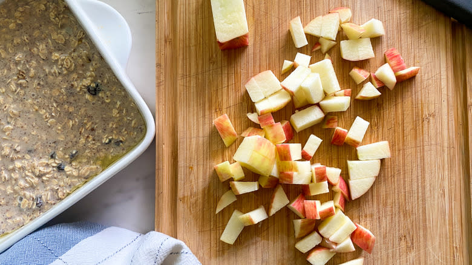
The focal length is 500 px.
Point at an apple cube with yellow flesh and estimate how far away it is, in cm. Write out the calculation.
Position in the image: (256, 155)
Edge pixels: (239, 144), (273, 165)
Apparent size = √((273 - 239)² + (165 - 144)²) = 40 px
True size ≈ 2.7 cm
Distance = focal length · true size / apparent size = 500 · 2.7 / 40 = 33.8 cm
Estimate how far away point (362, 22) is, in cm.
36.0
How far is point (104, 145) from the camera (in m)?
0.350
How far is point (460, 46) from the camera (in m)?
0.361
